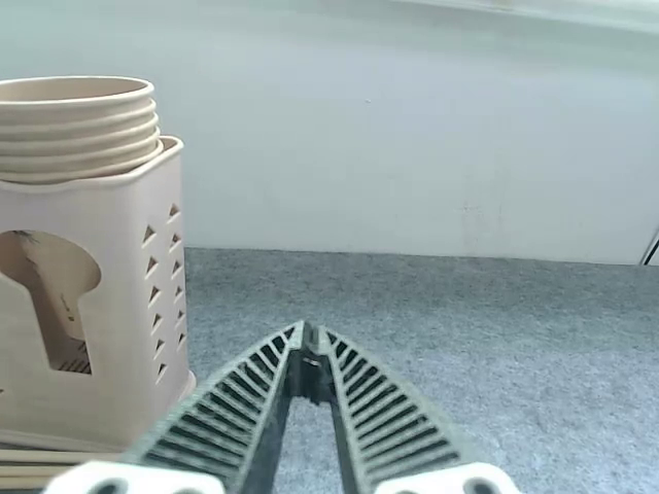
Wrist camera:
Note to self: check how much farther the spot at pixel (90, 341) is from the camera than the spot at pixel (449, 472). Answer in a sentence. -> The extra depth of the spot at pixel (90, 341) over the spot at pixel (449, 472) is 140 mm.
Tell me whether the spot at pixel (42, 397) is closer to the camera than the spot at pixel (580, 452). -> yep
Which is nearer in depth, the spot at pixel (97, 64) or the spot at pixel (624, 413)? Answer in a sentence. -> In this photo, of the spot at pixel (97, 64) and the spot at pixel (624, 413), the one closer to the camera is the spot at pixel (624, 413).
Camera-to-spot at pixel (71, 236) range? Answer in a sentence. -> The z-distance from the camera to the spot at pixel (71, 236) is 189 mm.
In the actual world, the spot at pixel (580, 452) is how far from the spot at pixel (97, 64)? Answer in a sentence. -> The spot at pixel (580, 452) and the spot at pixel (97, 64) are 463 mm apart.
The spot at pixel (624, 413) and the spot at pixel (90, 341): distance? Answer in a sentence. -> Taking depth into account, the spot at pixel (624, 413) and the spot at pixel (90, 341) are 333 mm apart.
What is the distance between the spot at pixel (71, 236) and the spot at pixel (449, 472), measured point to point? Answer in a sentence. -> In the real scene, the spot at pixel (71, 236) and the spot at pixel (449, 472) are separated by 175 mm, point to point.
